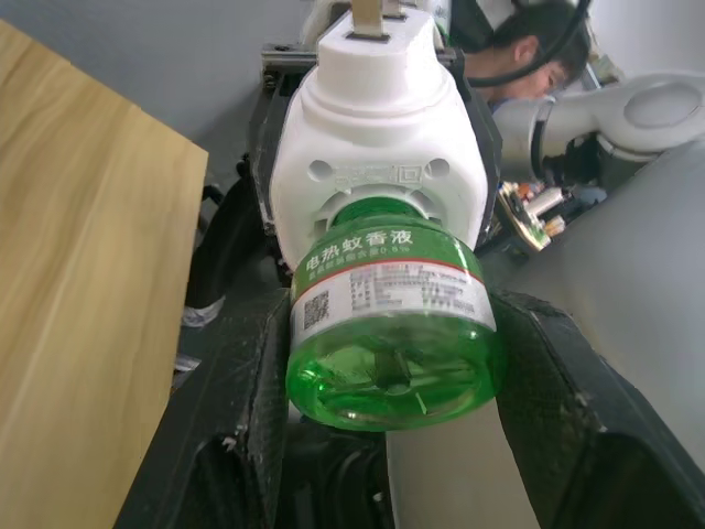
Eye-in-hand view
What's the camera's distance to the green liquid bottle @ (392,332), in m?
0.072
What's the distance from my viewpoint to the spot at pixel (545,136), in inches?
12.1
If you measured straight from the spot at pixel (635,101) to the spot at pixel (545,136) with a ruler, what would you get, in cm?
5.6
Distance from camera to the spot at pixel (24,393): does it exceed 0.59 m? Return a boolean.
false
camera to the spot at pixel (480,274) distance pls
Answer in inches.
3.4
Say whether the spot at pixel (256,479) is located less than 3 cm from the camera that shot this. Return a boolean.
false
